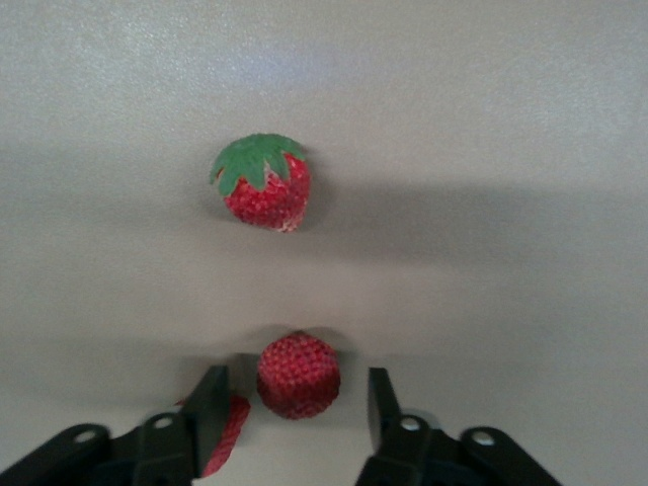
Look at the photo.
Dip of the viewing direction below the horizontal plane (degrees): 75°
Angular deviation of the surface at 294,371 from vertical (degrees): 62°
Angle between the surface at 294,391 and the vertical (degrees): 83°
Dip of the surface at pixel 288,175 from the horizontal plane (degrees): 46°
